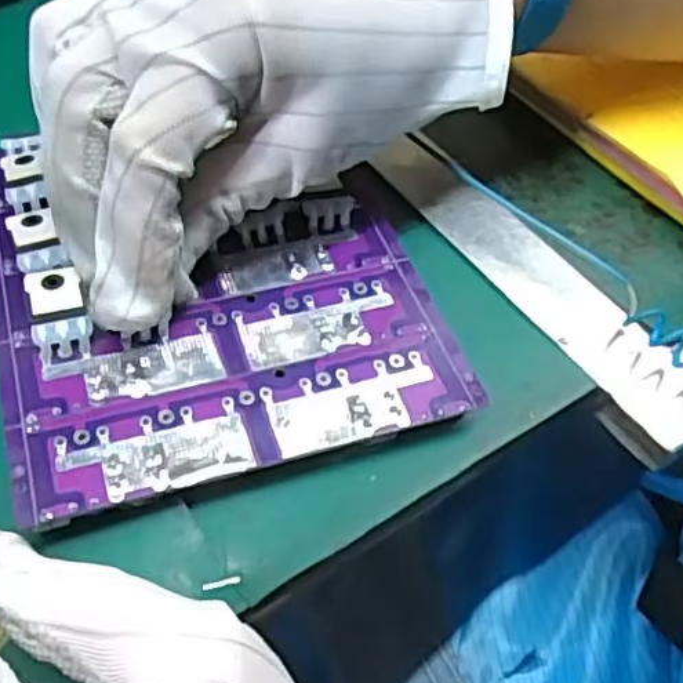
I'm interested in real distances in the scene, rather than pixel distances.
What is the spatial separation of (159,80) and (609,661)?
0.936 feet

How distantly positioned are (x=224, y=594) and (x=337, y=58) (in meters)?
0.138

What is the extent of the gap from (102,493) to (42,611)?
0.124ft

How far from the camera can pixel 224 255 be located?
0.243m

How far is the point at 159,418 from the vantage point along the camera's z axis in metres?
0.206

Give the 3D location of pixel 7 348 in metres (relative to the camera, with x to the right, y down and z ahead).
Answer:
(-0.093, 0.002, 0.210)

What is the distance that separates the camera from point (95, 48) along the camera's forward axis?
19.5 cm

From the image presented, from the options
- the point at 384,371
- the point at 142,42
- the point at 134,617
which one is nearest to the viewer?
the point at 134,617

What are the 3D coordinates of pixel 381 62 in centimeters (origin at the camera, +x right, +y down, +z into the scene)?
(1.1, -7.6, 20.9)

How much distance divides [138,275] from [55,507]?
0.203 feet

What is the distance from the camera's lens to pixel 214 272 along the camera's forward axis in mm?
239

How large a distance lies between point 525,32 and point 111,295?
0.501 ft

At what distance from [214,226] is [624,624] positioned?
9.66 inches

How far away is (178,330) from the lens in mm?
224

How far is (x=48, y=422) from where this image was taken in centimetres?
20.0

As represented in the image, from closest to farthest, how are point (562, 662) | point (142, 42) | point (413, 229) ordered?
point (142, 42) → point (413, 229) → point (562, 662)

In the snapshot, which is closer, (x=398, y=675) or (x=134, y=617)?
(x=134, y=617)

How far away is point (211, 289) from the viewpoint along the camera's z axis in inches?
9.23

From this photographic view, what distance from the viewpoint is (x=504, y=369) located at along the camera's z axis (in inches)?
9.52

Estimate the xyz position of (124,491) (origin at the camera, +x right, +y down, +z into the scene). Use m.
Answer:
(-0.054, 0.037, 0.191)

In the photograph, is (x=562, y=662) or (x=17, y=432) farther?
(x=562, y=662)

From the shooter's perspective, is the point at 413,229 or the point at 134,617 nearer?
the point at 134,617

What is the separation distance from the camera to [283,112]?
0.208 meters
